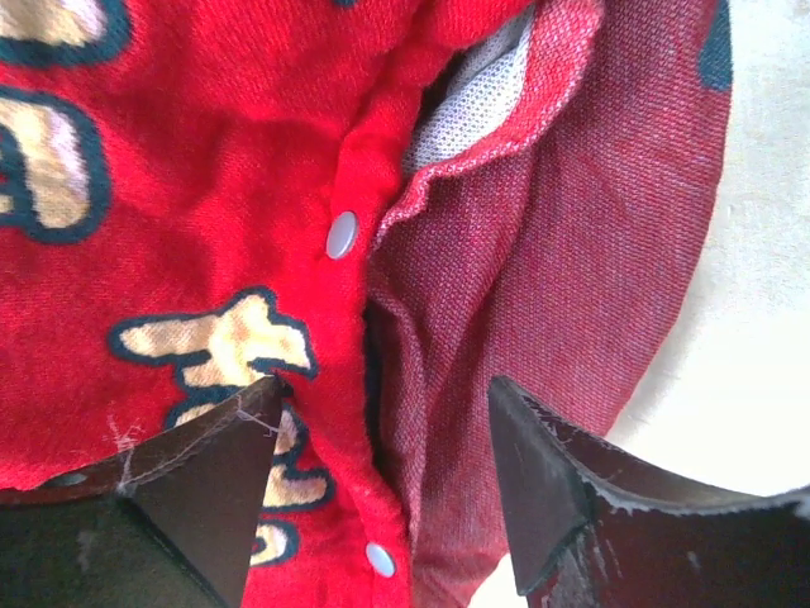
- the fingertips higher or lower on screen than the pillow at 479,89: lower
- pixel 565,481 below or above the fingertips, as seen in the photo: below
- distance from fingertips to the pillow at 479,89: 8.7cm
